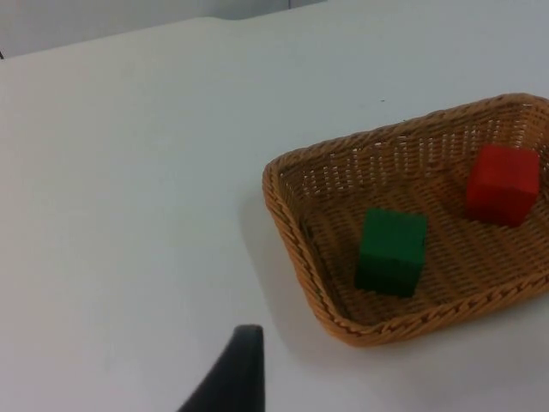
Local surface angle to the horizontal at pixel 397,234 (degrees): 2
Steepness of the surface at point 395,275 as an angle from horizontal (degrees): 90
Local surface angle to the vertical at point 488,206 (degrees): 5
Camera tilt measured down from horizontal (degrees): 49
